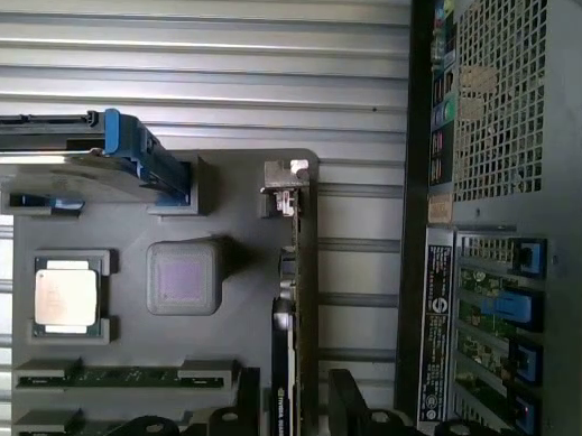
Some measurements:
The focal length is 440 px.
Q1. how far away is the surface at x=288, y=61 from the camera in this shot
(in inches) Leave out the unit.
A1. 12.6

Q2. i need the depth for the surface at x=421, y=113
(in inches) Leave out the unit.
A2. 12.1

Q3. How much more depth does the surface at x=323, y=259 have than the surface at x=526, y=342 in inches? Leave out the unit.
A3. 5.3

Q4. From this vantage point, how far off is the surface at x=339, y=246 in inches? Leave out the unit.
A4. 12.5

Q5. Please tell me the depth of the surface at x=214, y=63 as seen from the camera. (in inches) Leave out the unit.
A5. 12.5

